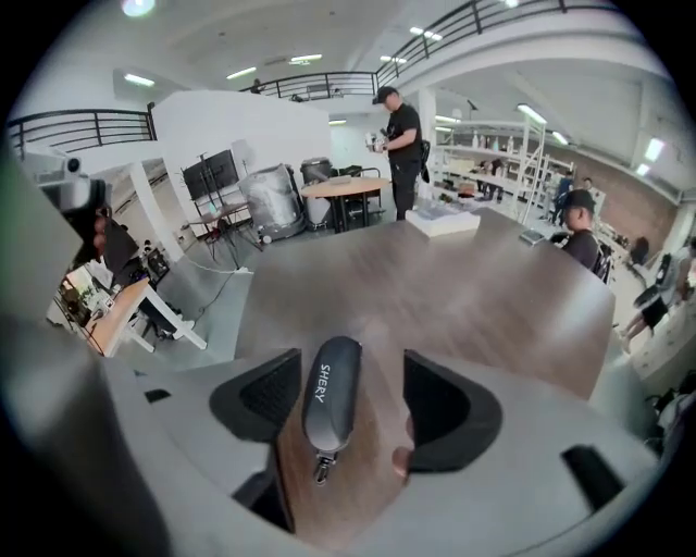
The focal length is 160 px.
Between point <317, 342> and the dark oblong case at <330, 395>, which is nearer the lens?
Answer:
dark oblong case at <330, 395>
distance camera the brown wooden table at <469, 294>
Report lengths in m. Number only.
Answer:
0.34
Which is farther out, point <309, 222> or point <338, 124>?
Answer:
point <338, 124>
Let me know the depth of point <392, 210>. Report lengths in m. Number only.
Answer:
2.87
